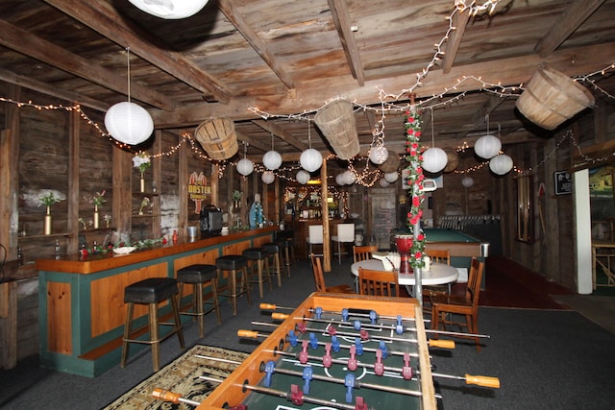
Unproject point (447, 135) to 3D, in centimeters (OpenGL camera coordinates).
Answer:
(308, 152, -642)

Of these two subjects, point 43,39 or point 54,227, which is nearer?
point 43,39

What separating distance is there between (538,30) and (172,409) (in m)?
4.29

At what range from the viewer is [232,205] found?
7.07 metres

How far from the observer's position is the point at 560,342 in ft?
10.3

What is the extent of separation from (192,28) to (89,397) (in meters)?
3.08

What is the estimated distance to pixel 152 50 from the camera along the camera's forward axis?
2.53 meters

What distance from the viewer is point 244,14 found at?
2.17 meters

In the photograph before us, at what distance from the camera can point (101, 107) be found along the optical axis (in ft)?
12.4

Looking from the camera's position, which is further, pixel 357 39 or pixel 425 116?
pixel 425 116

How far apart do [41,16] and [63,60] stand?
471 mm

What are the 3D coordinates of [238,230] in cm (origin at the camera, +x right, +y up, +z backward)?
(-136, -51, -577)

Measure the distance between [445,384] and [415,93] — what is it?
2.84m

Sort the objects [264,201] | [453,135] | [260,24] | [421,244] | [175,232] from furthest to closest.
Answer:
1. [264,201]
2. [453,135]
3. [175,232]
4. [421,244]
5. [260,24]

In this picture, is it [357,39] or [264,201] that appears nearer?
[357,39]

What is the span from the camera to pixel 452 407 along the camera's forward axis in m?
2.21

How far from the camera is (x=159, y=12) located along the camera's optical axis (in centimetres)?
123

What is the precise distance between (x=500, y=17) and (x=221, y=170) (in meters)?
5.54

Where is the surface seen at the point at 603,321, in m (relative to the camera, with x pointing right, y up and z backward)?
(3.75, -1.47, -3.69)

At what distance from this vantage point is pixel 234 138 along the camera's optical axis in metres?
3.41

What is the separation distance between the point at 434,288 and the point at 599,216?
6.17 metres

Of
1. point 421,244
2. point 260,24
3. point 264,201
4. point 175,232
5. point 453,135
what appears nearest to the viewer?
point 260,24

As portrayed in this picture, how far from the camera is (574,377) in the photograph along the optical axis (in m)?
2.52
